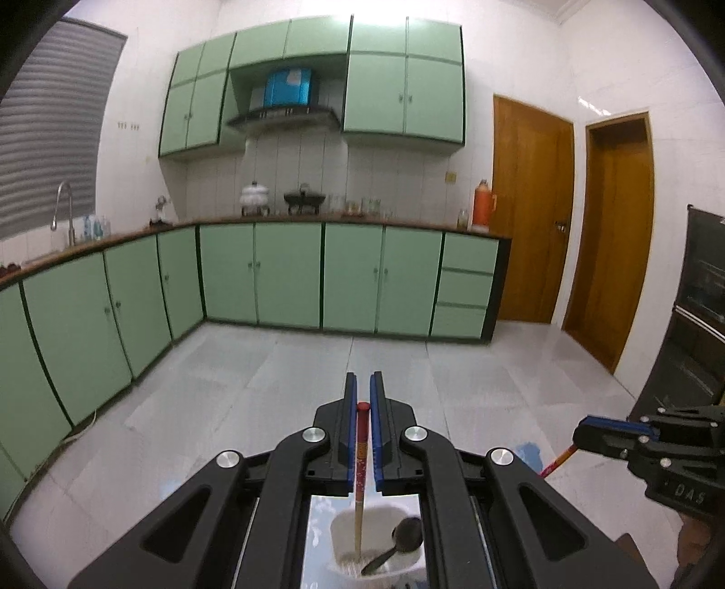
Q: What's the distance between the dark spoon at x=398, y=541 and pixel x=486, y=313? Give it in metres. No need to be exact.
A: 1.8
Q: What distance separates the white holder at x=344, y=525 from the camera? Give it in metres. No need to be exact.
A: 0.2
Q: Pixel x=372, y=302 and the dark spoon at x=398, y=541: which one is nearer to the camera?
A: dark spoon at x=398, y=541
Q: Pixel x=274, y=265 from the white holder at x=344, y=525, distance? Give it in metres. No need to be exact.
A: 1.7
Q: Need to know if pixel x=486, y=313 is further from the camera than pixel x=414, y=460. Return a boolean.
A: True
